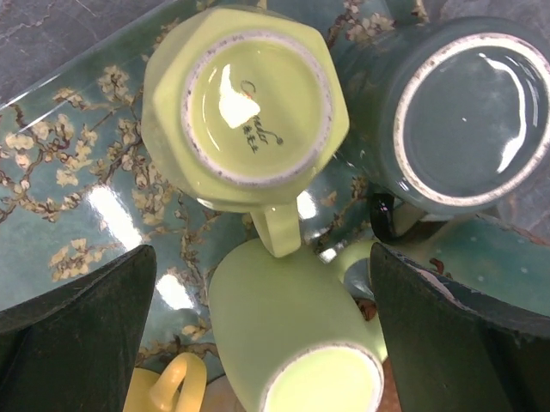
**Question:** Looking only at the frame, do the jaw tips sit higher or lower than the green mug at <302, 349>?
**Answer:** higher

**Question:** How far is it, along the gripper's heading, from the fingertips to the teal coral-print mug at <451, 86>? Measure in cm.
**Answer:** 5.1 cm

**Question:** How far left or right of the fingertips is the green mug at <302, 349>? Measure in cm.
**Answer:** right 1.6 cm

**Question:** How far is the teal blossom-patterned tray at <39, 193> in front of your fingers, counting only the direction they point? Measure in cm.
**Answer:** 5.8 cm

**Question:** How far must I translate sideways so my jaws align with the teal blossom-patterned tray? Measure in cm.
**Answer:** left 12.5 cm

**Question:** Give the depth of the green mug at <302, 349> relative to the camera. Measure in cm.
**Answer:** 15.0 cm

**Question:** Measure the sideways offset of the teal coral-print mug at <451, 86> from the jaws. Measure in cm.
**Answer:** right 7.7 cm

